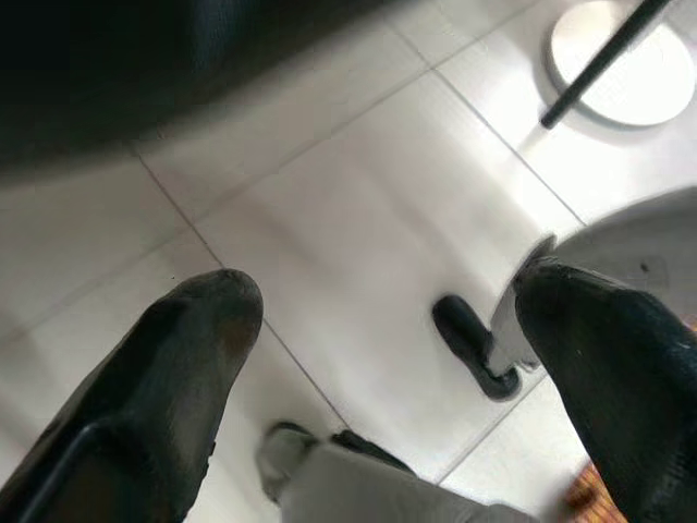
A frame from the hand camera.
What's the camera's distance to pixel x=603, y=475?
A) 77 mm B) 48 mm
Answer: A
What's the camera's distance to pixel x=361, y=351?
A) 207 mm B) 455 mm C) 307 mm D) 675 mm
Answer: D
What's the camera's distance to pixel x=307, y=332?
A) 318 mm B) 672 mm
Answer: B
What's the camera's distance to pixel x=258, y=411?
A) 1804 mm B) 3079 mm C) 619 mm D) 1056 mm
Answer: C
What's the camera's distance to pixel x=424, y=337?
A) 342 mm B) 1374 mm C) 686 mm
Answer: C
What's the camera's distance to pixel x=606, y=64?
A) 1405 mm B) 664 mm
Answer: B
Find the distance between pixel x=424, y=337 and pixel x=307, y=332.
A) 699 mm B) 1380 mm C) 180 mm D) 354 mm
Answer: C
